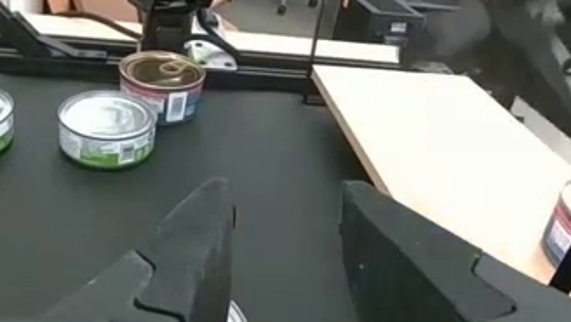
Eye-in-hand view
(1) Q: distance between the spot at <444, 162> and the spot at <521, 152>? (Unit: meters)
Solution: about 0.090 m
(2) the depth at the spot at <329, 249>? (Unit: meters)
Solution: about 0.445 m
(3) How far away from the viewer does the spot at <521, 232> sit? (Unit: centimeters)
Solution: about 43.1 cm
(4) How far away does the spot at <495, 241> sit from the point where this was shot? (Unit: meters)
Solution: about 0.415 m
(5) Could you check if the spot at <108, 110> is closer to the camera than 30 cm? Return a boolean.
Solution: false
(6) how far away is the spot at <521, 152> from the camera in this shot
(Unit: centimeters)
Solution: about 53.9 cm
